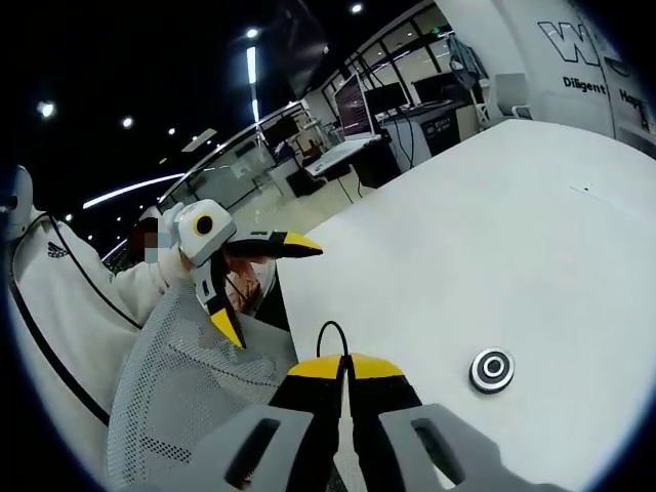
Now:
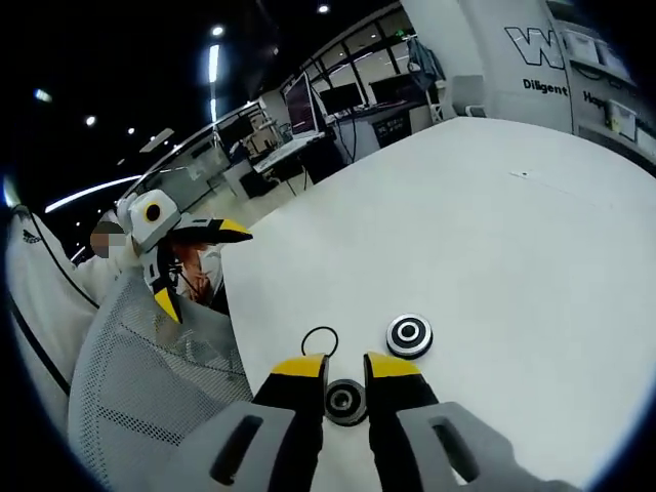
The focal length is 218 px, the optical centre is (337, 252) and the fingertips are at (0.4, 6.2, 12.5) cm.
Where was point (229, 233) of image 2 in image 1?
[294, 247]
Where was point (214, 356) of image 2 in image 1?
[275, 376]
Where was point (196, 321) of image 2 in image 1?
[254, 339]
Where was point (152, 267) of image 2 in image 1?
[205, 283]
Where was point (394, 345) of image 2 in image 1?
[478, 381]
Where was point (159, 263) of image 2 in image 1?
[213, 280]
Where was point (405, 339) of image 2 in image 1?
[490, 375]
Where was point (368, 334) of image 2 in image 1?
[445, 366]
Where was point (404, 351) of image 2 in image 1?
[487, 386]
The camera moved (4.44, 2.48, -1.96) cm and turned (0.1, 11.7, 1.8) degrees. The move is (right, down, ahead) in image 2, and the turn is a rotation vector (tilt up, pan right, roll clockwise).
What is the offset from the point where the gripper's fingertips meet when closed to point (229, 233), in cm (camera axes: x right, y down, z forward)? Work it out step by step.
In image 1: (294, 247)
Lens distortion: too large to triangulate
Depth by eye ≈ 25.6 cm
Right of the camera ≈ -14.1 cm
Down from the camera ≈ -2.5 cm
From the fingertips = (right, down, depth) − fingertips = (-14.1, -2.5, 25.6) − (0.4, 6.2, 12.5) = (-14.5, -8.7, 13.1) cm
Between the fingers? no
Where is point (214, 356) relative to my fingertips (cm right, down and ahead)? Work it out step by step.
In image 1: (275, 376)
Lens distortion: large, but it mostly cancels out here
Without the rotation = (275, 376) rotated by (-0.1, -11.7, -1.8) degrees = (228, 390)
Disparity in y = 390 − 356 = 34 px
Pixels from centre = 390 − 252 = 138 px
Depth = (focal length × move down − pixels from centre × move ahead) ÷ disparity = (218 × 2.48 − 138 × (-1.96)) ÷ 34 = (540.64 − (-270.48)) ÷ 34 = 811.12 ÷ 34 = 23.9 cm
Right of the camera ≈ -16.9 cm
Down from the camera ≈ 14.3 cm
From the fingertips = (right, down, depth) − fingertips = (-16.9, 14.3, 23.9) − (0.4, 6.2, 12.5) = (-17.3, 8.1, 11.4) cm
Between the fingers? no
